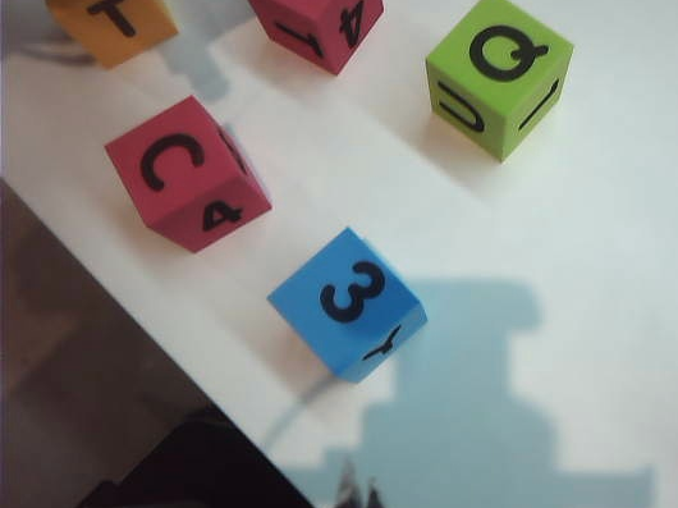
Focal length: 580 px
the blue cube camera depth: 26 cm
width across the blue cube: 5 cm
